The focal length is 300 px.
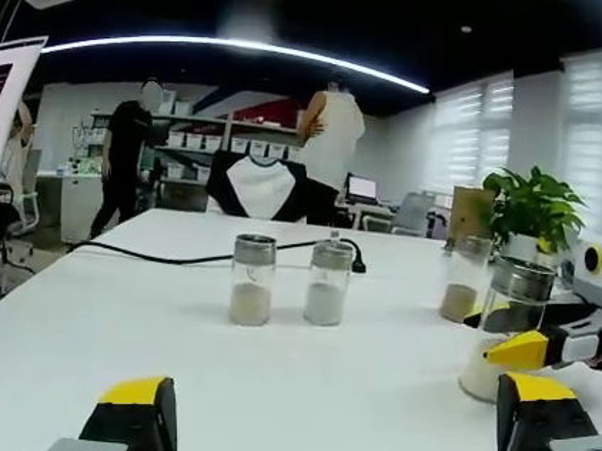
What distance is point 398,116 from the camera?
4766mm

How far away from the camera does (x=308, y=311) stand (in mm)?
328

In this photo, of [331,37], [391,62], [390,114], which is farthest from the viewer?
[390,114]

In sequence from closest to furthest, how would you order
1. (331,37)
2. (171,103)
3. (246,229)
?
(246,229)
(331,37)
(171,103)

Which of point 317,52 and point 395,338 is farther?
point 317,52

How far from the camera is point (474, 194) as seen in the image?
2.983 feet

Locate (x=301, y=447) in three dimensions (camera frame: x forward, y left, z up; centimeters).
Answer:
(14.4, 0.4, -13.1)

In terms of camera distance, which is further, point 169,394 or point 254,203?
point 254,203

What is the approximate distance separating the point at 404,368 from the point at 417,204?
250.6 centimetres

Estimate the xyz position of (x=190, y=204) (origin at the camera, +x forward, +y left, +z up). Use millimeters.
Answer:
(4533, 1751, 343)

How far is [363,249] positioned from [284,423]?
68.2 centimetres

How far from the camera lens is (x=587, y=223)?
154.8 centimetres

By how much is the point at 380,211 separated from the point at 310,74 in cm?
282.8

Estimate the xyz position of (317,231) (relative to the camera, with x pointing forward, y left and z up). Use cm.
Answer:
(101.4, -5.5, -2.1)

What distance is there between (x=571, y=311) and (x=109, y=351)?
40.8cm

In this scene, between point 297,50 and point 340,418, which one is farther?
point 297,50

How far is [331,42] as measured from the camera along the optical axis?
325.5 centimetres

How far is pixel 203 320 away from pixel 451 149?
3.850 m

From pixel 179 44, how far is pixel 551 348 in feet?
16.147

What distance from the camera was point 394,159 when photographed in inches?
187.60

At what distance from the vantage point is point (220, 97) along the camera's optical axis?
4.728 metres

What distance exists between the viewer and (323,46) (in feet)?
11.122

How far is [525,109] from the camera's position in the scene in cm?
220.2
